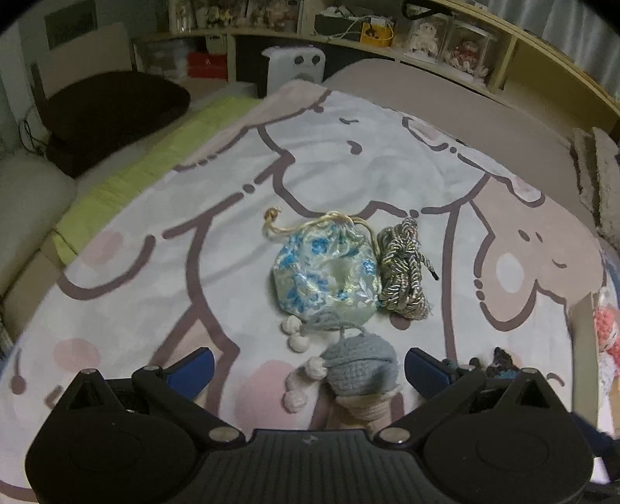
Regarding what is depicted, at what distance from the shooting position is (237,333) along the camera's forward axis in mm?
203

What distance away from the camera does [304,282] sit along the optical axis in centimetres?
20.6

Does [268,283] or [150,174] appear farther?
[150,174]

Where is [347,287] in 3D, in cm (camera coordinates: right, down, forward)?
(2.9, 0.4, 21.6)

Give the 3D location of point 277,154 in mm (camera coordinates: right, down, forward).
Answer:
(-37, -152, 320)

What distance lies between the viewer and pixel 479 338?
23.3 cm

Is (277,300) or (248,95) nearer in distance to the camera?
(277,300)

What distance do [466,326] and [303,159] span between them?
0.256 m

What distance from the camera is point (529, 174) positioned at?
1.470 ft

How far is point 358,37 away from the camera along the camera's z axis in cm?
72.5

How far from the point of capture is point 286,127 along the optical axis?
0.359m

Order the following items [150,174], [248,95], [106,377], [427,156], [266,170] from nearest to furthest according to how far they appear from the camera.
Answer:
[106,377]
[266,170]
[427,156]
[150,174]
[248,95]

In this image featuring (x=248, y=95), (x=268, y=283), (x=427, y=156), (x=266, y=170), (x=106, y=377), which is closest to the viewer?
(x=106, y=377)

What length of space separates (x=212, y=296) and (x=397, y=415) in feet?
0.545

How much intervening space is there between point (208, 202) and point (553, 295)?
1.397ft

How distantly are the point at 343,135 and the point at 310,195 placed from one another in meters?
0.148

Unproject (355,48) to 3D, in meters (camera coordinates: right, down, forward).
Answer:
(0.160, -0.797, 0.733)

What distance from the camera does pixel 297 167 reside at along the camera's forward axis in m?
0.312

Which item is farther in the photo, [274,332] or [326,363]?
[274,332]

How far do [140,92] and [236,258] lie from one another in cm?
83.5

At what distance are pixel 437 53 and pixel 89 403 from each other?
3.787 ft

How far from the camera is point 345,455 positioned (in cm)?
5.4

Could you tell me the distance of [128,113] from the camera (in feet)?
2.057
